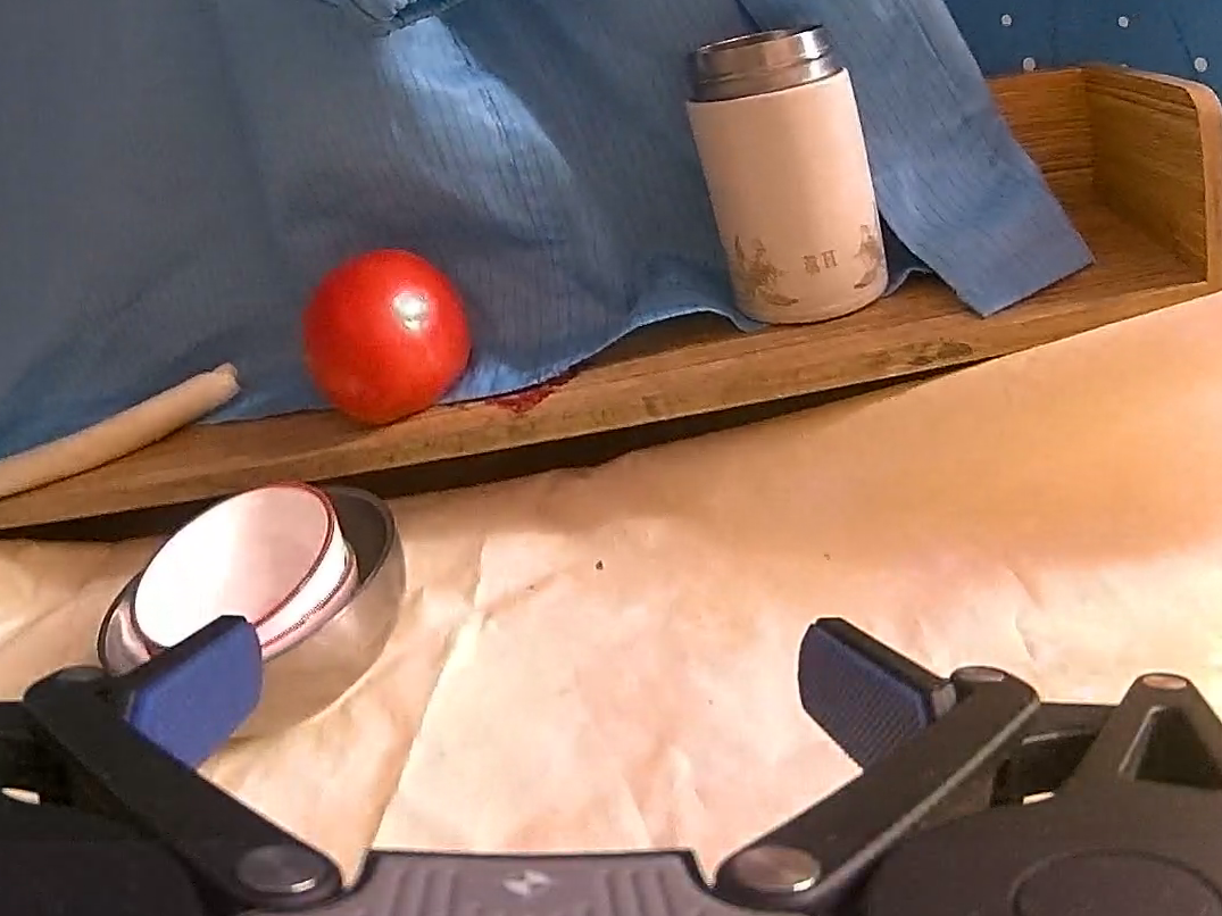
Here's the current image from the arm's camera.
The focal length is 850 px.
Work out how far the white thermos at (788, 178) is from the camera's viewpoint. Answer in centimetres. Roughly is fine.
29 cm
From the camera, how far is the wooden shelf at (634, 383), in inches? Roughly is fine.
12 in
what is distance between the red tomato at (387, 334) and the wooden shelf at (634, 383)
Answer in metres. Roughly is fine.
0.10 m
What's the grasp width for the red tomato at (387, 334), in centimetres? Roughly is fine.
7 cm
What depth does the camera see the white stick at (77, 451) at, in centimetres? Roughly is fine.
41 cm
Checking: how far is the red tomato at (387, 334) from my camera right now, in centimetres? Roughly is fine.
33 cm
